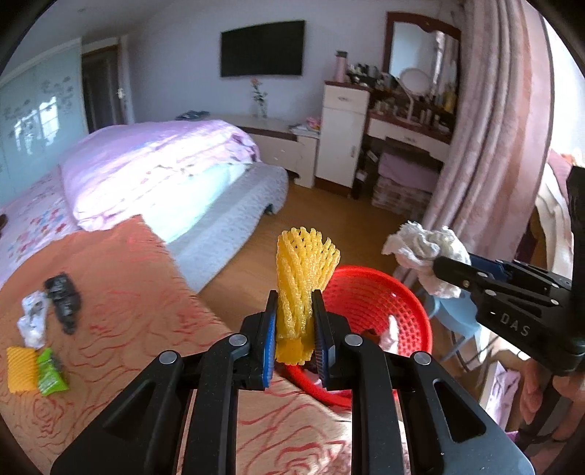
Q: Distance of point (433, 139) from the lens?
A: 991 mm
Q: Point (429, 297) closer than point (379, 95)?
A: yes
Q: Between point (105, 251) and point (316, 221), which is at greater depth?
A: point (316, 221)
